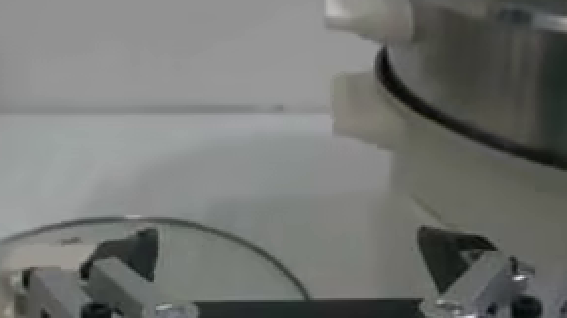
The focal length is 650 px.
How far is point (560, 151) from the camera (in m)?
0.27
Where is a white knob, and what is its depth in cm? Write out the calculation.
Position in the image: (366, 8)
Endpoints: (324, 10), (411, 10)
Size in the image = 411 - 324 = 87 px
Actual size ~ 4.5 cm
Distance from the camera = focal length * actual size / size in the image = 650 * 4.5 / 87 = 33.6 cm
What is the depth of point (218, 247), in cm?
46.7
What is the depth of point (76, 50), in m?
0.70
